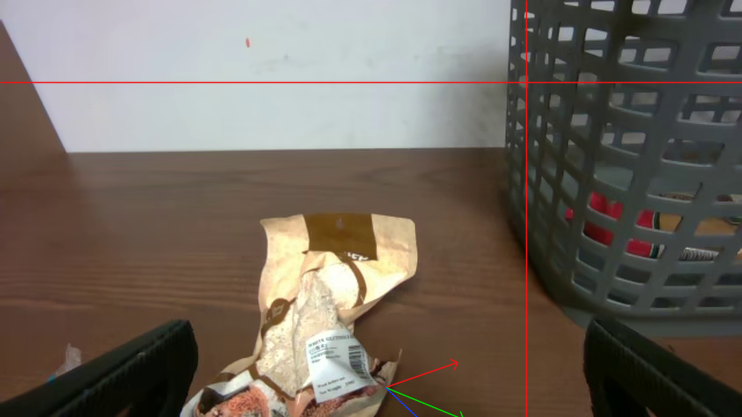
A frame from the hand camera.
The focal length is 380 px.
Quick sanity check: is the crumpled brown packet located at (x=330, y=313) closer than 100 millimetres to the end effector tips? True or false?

false

